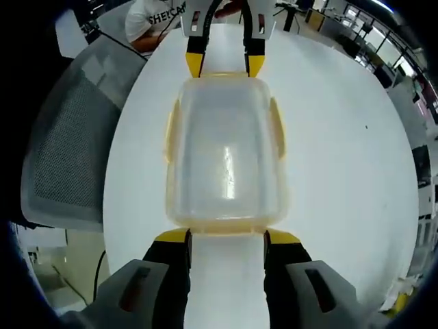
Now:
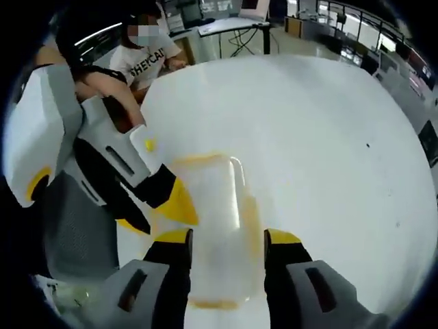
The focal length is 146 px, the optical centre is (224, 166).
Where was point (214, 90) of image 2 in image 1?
[236, 44]
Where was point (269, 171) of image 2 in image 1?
[282, 113]
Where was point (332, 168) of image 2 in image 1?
[335, 130]
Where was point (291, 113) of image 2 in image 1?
[305, 78]
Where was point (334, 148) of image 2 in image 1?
[338, 116]
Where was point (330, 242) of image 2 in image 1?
[332, 192]
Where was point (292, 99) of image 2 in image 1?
[306, 70]
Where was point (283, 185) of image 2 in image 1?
[294, 127]
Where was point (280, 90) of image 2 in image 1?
[296, 60]
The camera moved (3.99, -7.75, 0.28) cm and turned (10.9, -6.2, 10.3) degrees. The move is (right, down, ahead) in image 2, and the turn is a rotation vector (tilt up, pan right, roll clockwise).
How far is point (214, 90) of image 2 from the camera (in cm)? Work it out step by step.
In image 1: (236, 44)
Lens distortion: too large to triangulate
Estimated depth ≈ 35.7 cm
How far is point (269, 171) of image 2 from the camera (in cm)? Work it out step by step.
In image 1: (282, 113)
Lens distortion: too large to triangulate
Estimated depth ≈ 23.1 cm
